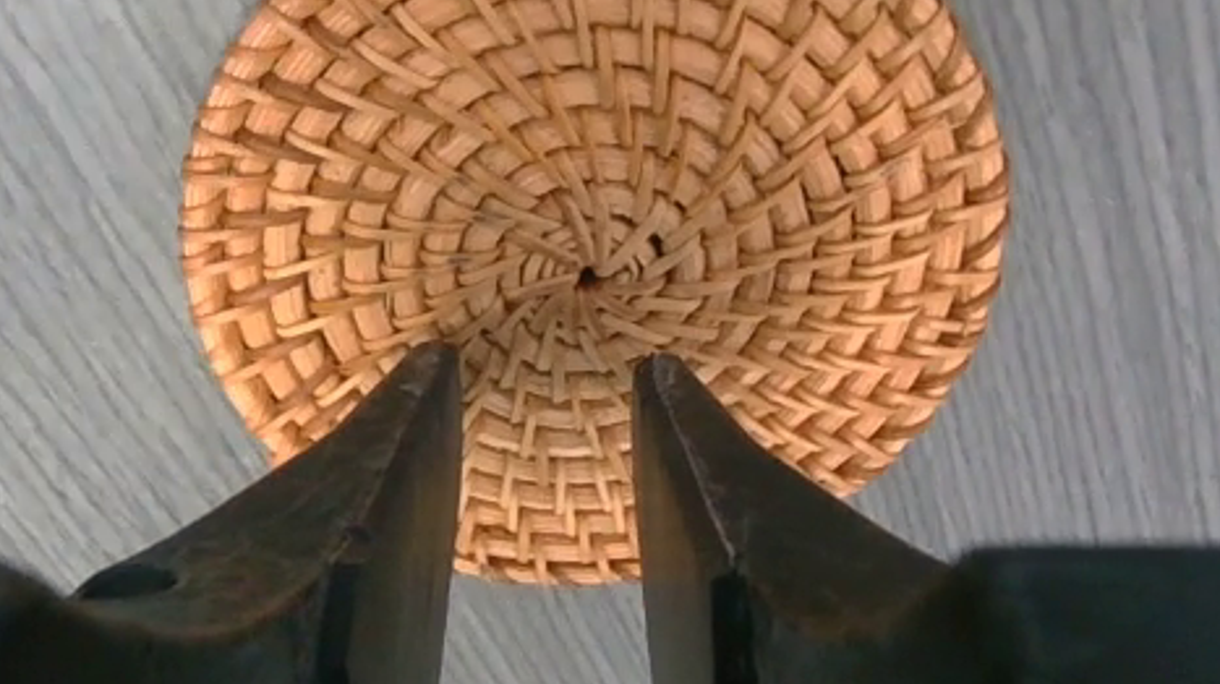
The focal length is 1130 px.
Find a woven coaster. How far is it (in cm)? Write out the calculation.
Location: (599, 139)
Endpoints: (210, 352), (970, 58)
Size in the image = sqrt((970 - 210)^2 + (352 - 58)^2) = 815 px
Real size ≈ 10.2 cm
Distance = focal length * real size / size in the image = 1130 * 10.2 / 815 = 14.1 cm
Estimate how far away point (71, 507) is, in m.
0.166
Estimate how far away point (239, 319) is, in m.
0.145
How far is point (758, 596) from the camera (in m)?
0.068
